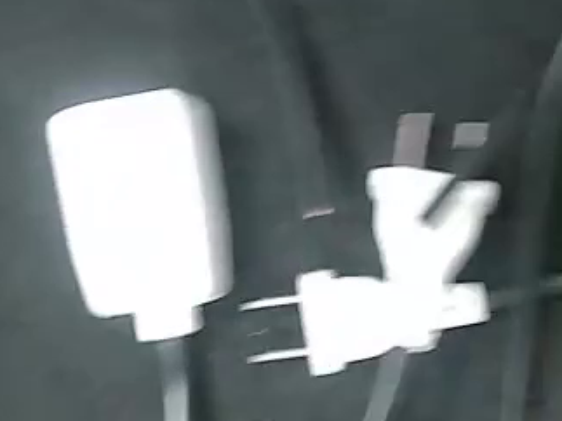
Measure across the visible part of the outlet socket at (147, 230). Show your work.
True size ≈ 5.9 cm
Edge pixels: (124, 95), (166, 338)
Size in pixels = √((166 − 124)² + (338 − 95)²) = 247 px
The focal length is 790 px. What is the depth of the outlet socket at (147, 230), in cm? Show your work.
Depth = focal length × true size / size in pixels = 790 × 5.9 / 247 = 18.9 cm
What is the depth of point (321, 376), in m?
0.196
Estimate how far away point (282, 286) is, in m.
0.198
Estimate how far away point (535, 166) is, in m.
0.182
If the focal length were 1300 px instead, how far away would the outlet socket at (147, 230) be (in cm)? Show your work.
Depth = focal length × true size / size in pixels = 1300 × 5.9 / 247 = 31.1 cm
